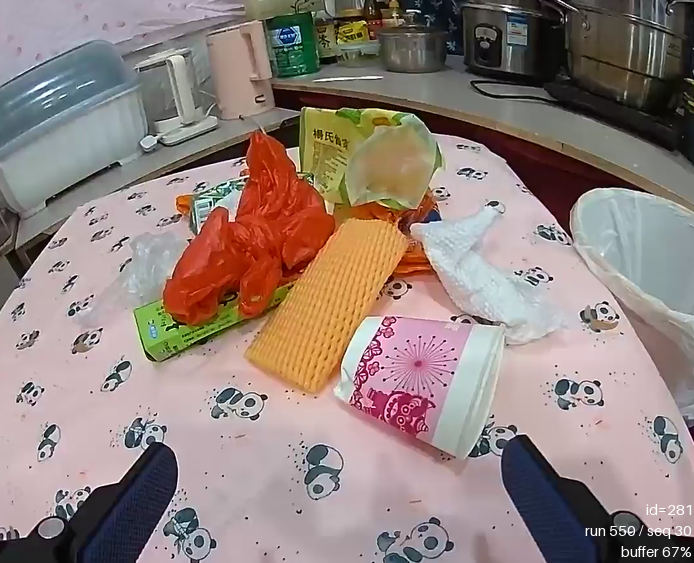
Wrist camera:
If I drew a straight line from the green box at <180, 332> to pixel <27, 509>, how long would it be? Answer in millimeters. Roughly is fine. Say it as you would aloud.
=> one hundred eighty-three millimetres
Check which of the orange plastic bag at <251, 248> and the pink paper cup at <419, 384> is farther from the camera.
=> the orange plastic bag
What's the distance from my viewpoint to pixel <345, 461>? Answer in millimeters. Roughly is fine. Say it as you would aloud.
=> two hundred two millimetres
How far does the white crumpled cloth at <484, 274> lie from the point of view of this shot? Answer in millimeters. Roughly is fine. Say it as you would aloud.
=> two hundred sixty-six millimetres
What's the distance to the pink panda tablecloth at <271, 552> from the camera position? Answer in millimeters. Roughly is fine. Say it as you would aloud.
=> one hundred sixty-three millimetres
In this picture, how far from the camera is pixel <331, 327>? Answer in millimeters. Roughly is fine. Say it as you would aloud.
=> two hundred fifty-three millimetres
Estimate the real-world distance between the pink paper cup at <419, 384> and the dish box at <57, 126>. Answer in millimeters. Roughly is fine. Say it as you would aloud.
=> eight hundred forty-three millimetres
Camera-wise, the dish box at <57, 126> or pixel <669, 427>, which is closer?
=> pixel <669, 427>
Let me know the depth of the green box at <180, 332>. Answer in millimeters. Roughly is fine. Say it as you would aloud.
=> two hundred seventy millimetres
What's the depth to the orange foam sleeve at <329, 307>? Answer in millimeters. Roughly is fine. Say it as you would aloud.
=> two hundred sixty-two millimetres
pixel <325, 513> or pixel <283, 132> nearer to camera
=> pixel <325, 513>
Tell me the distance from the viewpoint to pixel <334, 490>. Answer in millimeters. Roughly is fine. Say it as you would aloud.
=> one hundred eighty-eight millimetres
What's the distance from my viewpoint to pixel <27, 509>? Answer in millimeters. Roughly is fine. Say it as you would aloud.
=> one hundred seventy-six millimetres
